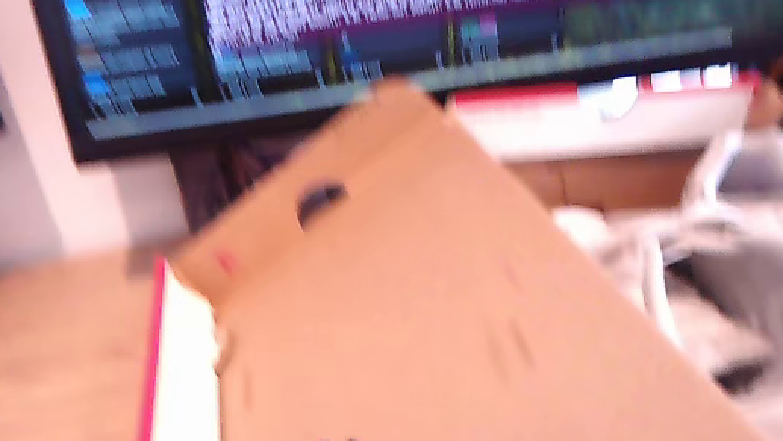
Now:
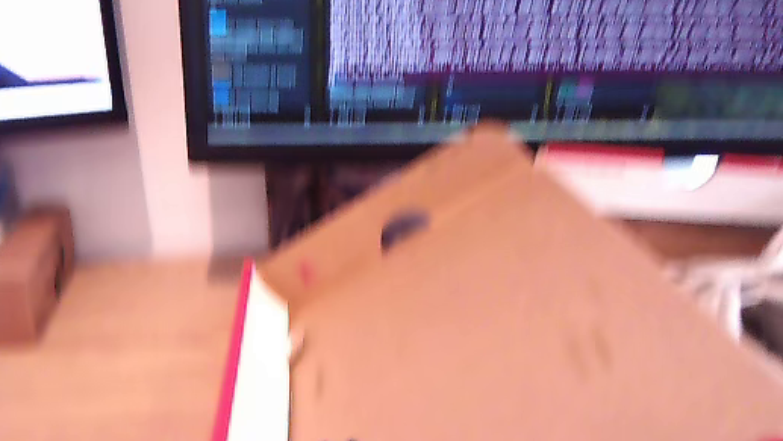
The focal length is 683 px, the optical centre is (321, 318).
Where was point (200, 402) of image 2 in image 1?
[128, 425]
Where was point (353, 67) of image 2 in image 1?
[237, 34]
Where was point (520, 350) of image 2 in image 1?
[441, 347]
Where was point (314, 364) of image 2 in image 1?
[241, 369]
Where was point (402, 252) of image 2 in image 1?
[321, 229]
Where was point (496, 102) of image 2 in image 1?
[397, 53]
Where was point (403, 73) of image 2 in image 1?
[294, 34]
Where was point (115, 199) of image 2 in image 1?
[12, 204]
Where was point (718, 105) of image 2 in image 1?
[631, 23]
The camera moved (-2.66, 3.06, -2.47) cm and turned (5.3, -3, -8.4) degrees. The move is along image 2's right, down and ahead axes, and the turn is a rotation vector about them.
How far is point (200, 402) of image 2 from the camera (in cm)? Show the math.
In image 1: (128, 425)
Lens distortion: small
Without the rotation = (128, 425) rotated by (-5.3, 3, 8.4) degrees = (145, 462)
Parallax in y = 462 - 402 = 60 px
Pixels from centre = 462 - 318 = 144 px
Depth = (focal length · move down - pixels from centre · move ahead) / parallax = (683 · 3.06 - 144 · (-2.47)) / 60 = (2089.98 - (-355.68)) / 60 = 2445.66 / 60 = 40.8 cm
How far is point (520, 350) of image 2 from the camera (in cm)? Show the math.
In image 1: (441, 347)
Lens distortion: small
Without the rotation = (441, 347) rotated by (-5.3, 3, 8.4) degrees = (469, 431)
Parallax in y = 431 - 350 = 81 px
Pixels from centre = 431 - 318 = 113 px
Depth = (focal length · move down - pixels from centre · move ahead) / parallax = (683 · 3.06 - 113 · (-2.47)) / 81 = (2089.98 - (-279.11)) / 81 = 2369.09 / 81 = 29.2 cm
